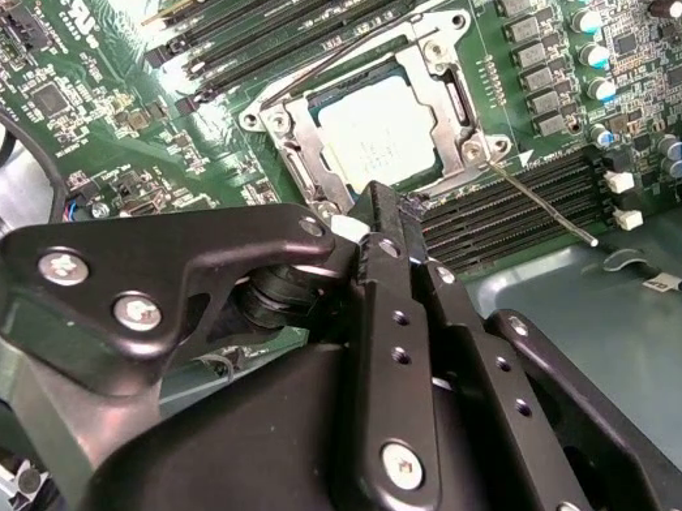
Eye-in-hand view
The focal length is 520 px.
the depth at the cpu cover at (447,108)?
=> About 210 millimeters.
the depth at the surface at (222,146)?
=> About 228 millimeters.
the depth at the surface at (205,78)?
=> About 209 millimeters.
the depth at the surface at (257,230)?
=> About 101 millimeters.
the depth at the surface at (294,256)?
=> About 105 millimeters.
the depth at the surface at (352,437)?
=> About 65 millimeters.
